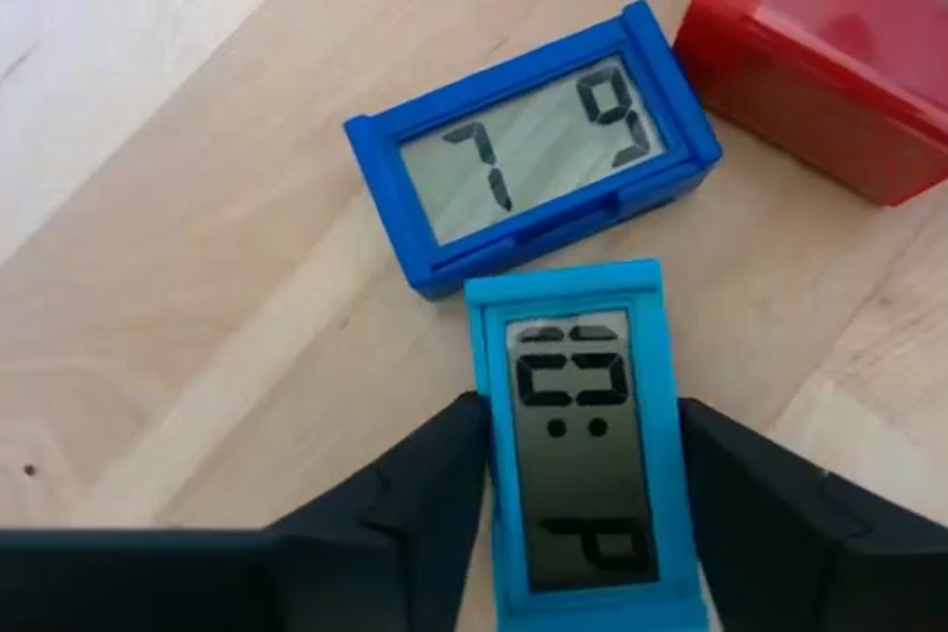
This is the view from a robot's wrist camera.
Give an estimate of the distance between the red block at (876, 85) and the grey display at (583, 490). I need it in centimetres. Leave out the unit.
8.1
For my lab report, what is the width of the grey display at (583, 490) (centimetres)? Leave out the unit.
2.1
Compute the real length of the grey display at (583, 490). I need it in centimetres. Leave out the unit.
4.4
